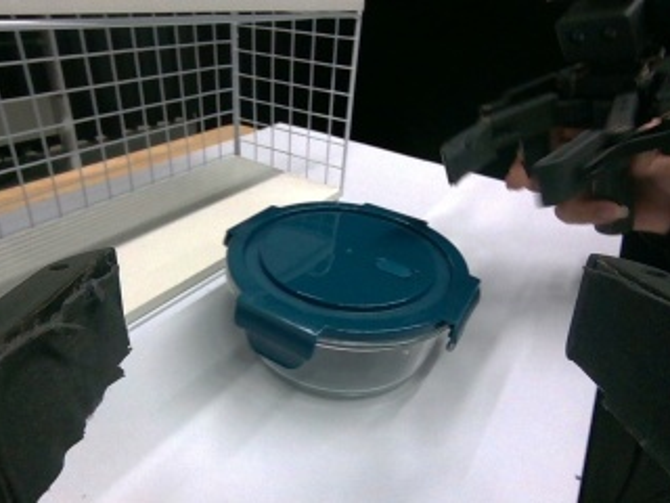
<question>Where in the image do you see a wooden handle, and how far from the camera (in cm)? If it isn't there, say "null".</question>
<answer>null</answer>
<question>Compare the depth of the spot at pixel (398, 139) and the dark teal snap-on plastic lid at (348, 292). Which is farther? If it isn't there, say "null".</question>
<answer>the spot at pixel (398, 139)</answer>
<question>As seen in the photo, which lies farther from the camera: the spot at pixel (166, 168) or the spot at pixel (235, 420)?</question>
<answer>the spot at pixel (166, 168)</answer>
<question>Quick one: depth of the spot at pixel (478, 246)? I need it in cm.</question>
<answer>44.9 cm</answer>
